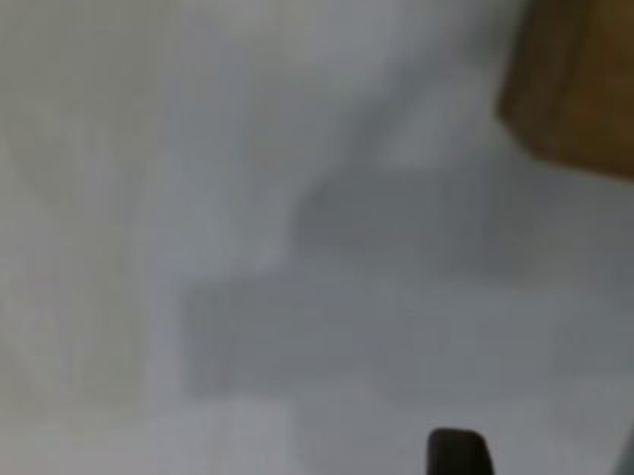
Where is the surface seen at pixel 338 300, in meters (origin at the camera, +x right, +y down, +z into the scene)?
(0.004, 0.011, 0.166)

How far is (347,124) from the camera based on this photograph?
0.156 meters

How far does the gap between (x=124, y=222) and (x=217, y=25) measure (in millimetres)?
37

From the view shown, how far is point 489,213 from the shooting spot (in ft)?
0.530

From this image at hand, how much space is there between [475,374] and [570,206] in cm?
3.6

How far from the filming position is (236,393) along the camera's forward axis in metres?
0.171

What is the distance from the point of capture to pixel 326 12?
0.150m

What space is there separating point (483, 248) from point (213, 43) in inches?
2.29

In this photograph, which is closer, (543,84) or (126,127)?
(543,84)

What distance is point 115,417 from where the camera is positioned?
0.171 meters

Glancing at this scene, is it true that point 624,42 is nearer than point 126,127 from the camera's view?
Yes

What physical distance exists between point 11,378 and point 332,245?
0.062 metres

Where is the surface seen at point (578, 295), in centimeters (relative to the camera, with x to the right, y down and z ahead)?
(4.7, 1.1, 16.7)

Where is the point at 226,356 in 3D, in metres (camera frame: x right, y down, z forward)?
(-0.016, 0.022, 0.168)

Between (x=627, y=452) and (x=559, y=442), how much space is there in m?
0.049

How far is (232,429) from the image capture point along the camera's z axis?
0.567 ft

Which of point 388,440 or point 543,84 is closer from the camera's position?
point 543,84

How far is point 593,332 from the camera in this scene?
169 mm

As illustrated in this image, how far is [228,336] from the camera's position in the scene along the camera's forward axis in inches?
6.58

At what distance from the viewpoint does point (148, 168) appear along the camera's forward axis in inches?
6.19

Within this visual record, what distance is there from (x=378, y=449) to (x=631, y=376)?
4.9 cm
